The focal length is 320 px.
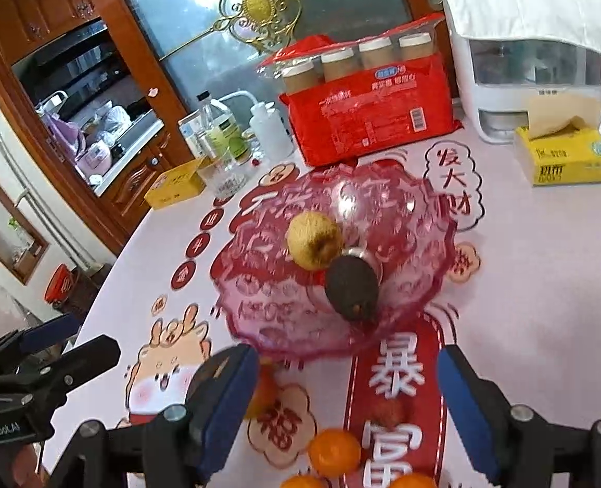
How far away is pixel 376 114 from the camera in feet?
1.603

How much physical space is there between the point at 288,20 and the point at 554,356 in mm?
722

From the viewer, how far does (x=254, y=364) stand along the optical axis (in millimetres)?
107

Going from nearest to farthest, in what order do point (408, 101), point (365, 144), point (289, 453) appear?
point (289, 453)
point (408, 101)
point (365, 144)

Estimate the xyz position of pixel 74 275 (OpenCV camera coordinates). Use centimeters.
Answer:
(-114.3, 13.3, 129.5)

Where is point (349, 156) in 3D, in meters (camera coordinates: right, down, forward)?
(0.084, -0.157, 0.546)

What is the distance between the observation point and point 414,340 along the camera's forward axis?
29.2 cm

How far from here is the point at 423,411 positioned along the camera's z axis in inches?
9.48

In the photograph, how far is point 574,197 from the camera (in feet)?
1.013

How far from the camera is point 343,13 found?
1.706ft

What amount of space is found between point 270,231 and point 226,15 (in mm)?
530

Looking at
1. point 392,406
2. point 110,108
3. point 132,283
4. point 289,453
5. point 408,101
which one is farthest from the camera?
point 110,108

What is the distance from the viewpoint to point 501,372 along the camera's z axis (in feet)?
0.755

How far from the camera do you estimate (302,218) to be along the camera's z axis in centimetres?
36.8

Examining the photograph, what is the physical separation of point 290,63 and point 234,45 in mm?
266

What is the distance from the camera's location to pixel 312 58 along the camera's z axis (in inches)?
18.14

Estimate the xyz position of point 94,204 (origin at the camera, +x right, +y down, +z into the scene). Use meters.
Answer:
(-0.950, -0.194, 1.232)

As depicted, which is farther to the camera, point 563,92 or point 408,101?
point 408,101

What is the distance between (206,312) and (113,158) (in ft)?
4.723

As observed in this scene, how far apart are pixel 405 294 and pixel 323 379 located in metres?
0.120

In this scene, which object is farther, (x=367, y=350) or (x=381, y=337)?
(x=367, y=350)

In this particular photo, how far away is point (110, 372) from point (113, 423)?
10.0 centimetres

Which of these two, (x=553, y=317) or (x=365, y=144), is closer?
(x=553, y=317)
